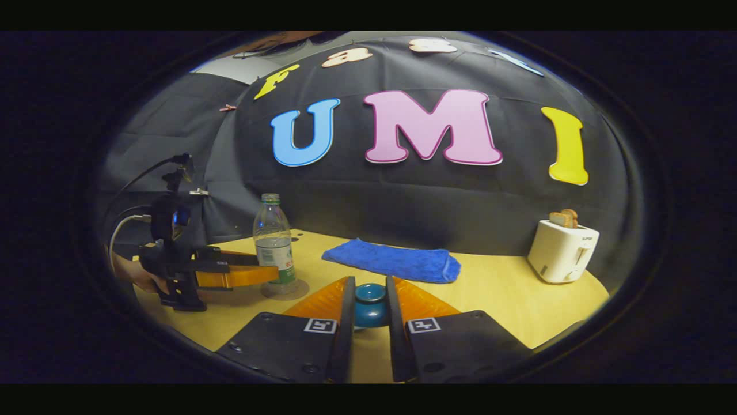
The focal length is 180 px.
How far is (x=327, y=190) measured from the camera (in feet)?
1.884

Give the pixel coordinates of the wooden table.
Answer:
(506, 300)

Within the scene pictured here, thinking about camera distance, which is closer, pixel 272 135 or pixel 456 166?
pixel 456 166

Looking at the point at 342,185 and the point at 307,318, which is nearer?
the point at 307,318

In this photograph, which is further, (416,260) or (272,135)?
(272,135)

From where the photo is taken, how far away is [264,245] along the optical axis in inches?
8.84

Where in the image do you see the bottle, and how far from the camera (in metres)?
(273, 239), 0.230 metres

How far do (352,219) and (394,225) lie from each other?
0.477 ft

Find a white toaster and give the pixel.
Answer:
(561, 251)

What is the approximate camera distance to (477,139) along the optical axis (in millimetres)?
327

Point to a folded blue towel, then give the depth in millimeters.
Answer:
(394, 260), 434 millimeters

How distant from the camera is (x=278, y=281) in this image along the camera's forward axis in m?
0.249

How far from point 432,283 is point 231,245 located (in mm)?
691

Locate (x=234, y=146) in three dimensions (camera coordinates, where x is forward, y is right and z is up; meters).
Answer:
(0.545, -0.648, 0.412)

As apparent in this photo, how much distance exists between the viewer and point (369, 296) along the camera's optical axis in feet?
0.386

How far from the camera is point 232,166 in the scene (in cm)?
59.9

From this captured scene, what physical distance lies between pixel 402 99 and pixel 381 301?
0.522 meters

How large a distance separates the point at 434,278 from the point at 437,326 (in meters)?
0.301

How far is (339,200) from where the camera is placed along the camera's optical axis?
1.882 ft

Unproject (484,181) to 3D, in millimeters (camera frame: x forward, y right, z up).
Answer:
(366, 302, 117)

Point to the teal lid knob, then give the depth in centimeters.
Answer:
(370, 296), 11.8 centimeters

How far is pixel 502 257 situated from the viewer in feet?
1.315
